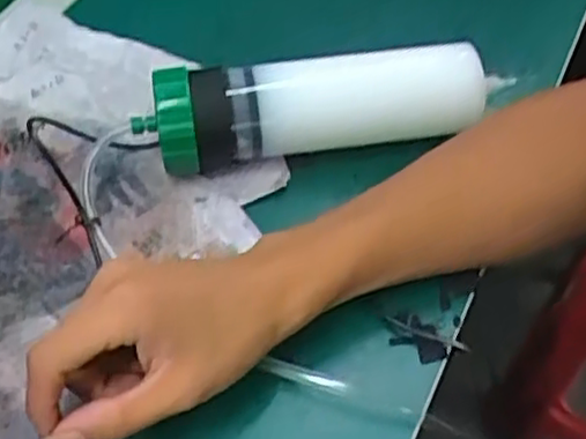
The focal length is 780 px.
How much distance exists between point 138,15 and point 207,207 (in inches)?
8.98

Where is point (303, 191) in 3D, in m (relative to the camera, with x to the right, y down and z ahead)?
(0.006, -0.017, 0.457)

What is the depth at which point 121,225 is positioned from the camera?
1.447 feet

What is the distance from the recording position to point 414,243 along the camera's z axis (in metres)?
0.393

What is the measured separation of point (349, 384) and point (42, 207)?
20.3cm

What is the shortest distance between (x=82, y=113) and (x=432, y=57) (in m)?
0.225

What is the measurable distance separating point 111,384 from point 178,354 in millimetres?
45

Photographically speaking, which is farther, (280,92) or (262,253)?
(280,92)

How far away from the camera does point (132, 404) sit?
0.324m

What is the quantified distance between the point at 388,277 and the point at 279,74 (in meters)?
0.140

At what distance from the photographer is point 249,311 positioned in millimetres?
351

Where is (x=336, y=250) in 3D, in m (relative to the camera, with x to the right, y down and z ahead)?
(0.021, 0.015, 0.374)

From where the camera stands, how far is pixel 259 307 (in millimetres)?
354

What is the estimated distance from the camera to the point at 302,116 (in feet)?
1.501

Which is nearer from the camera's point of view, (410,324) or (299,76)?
(410,324)

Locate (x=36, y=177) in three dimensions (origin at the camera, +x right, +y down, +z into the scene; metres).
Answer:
(-0.152, -0.025, 0.459)

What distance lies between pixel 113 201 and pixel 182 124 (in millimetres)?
67

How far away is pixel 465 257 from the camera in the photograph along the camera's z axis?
0.405 meters

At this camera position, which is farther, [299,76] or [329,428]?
[299,76]

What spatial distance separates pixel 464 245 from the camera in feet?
1.319

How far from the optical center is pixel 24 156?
18.46 inches
